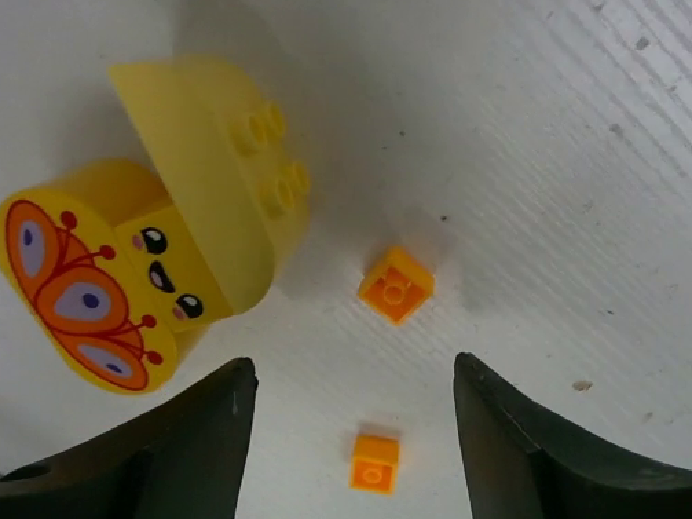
What's the distance to the small orange lego at pixel (x=395, y=287) from the camera position? A rough figure will do.

0.15m

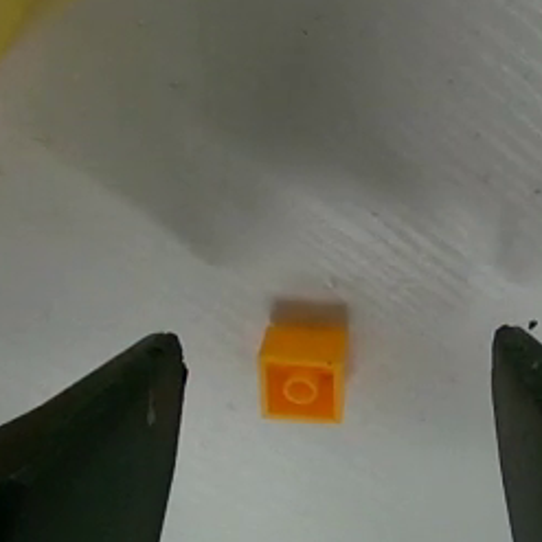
What's the distance to the small orange lego at pixel (x=301, y=356) from the camera position? A rough figure will do.

0.16m

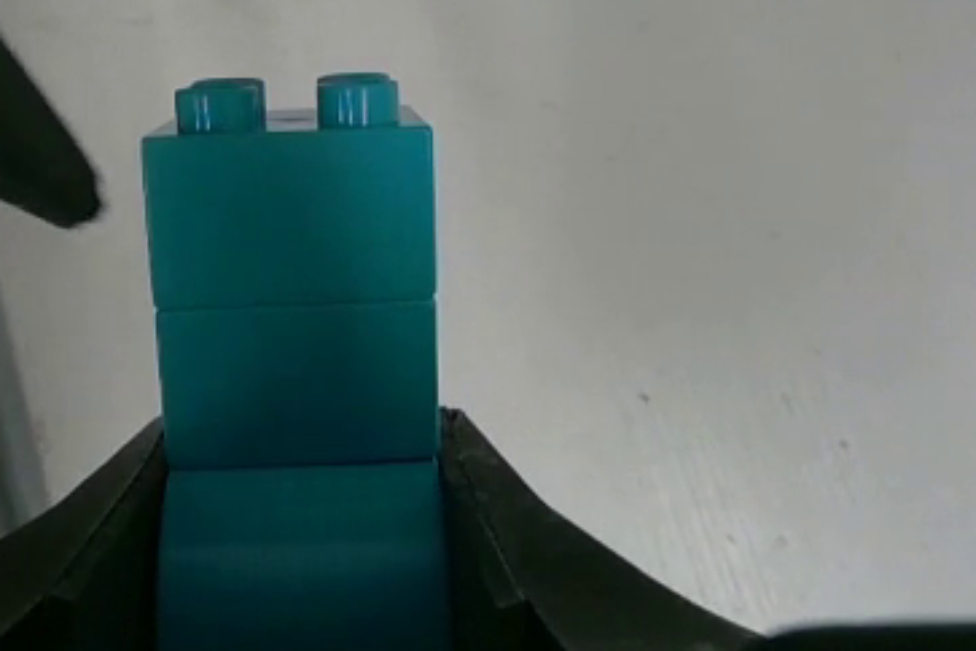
What's the distance to the teal lego block at pixel (x=267, y=386) from the camera position? A rough figure will do.

0.12m

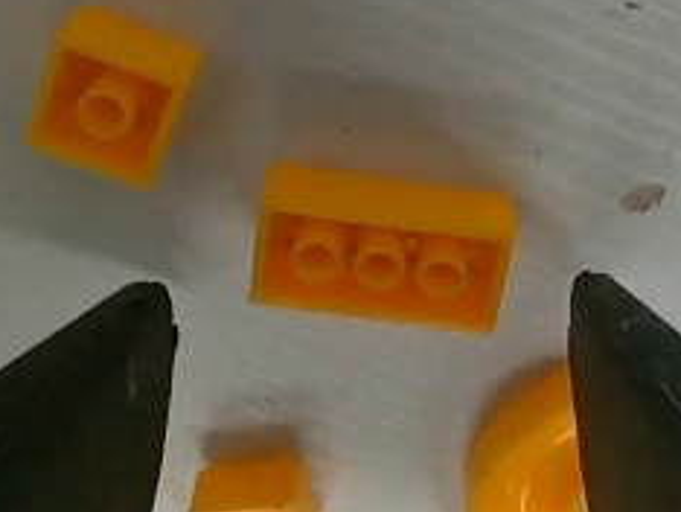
What's the distance to the small orange square at pixel (x=117, y=80) from the camera position? A rough figure will do.

0.13m

